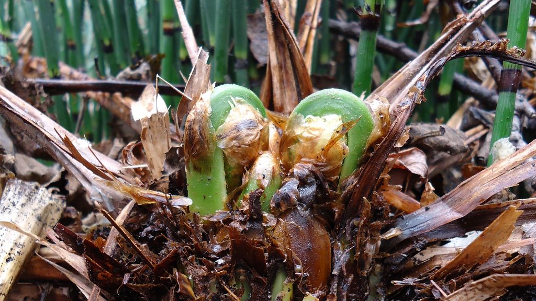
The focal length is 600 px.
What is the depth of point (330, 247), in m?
0.208
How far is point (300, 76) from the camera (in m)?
0.277
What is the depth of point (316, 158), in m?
0.212
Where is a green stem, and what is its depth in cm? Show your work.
Position in the image: (213, 159)
Edge pixels: (196, 211), (228, 84)
Apparent size = sqrt((228 - 196)^2 + (211 - 84)^2) = 131 px
Physical size ≈ 4.6 cm
Depth = focal length * physical size / apparent size = 600 * 4.6 / 131 = 21.1 cm
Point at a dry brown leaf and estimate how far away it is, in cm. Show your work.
Position in the image: (153, 128)
Edge pixels: (148, 84), (159, 177)
Apparent size = sqrt((159 - 148)^2 + (177 - 84)^2) = 94 px
Physical size ≈ 3.8 cm
Depth = focal length * physical size / apparent size = 600 * 3.8 / 94 = 24.3 cm
